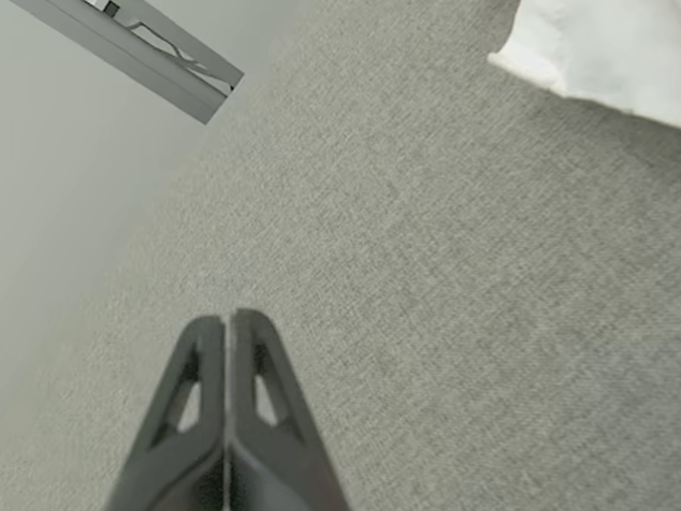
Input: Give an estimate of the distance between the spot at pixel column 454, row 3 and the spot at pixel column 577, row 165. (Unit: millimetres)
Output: The vector from the spot at pixel column 454, row 3 to the spot at pixel column 577, row 165 has a length of 107 millimeters.
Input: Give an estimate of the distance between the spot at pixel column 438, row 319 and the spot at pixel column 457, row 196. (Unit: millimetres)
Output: The vector from the spot at pixel column 438, row 319 to the spot at pixel column 457, row 196 has a length of 40 millimeters.
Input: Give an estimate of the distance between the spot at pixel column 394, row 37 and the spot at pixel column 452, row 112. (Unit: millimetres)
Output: The vector from the spot at pixel column 394, row 37 to the spot at pixel column 452, row 112 has a length of 70 millimeters.
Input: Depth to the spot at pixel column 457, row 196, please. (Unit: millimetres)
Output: The z-distance from the camera to the spot at pixel column 457, row 196 is 220 millimeters.
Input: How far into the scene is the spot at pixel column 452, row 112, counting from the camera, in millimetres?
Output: From where the picture was taken, the spot at pixel column 452, row 112 is about 241 millimeters away.
